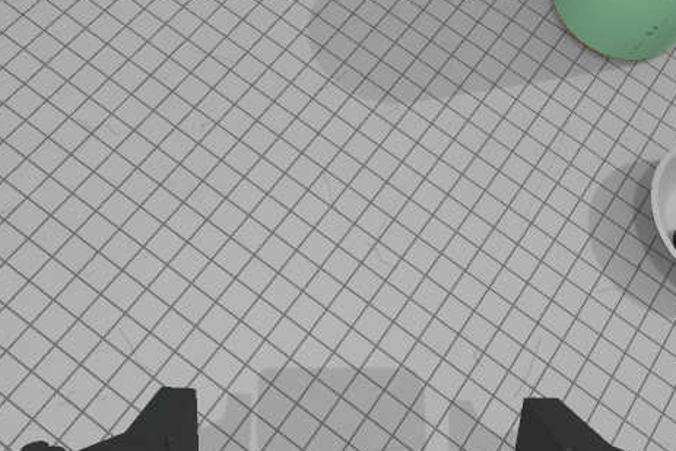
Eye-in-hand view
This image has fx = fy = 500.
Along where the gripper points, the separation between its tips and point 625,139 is 159 millimeters.
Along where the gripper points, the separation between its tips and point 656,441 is 83 millimeters.
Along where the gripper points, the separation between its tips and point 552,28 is 189 millimeters.
